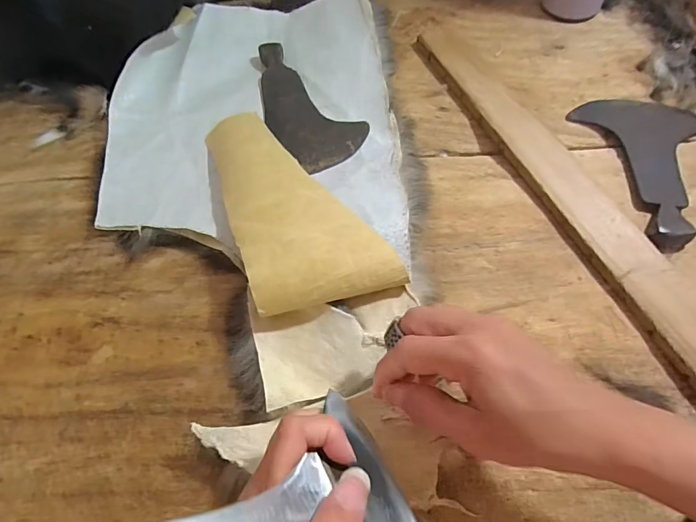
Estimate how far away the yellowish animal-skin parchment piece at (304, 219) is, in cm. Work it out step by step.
Endpoints: (253, 113), (316, 306)
Actual size ≈ 16.8 cm
Size in pixels = √((316 − 253)² + (306 − 113)²) = 203 px
Focal length ≈ 410 px
Depth = focal length × actual size / size in pixels = 410 × 16.8 / 203 = 33.9 cm
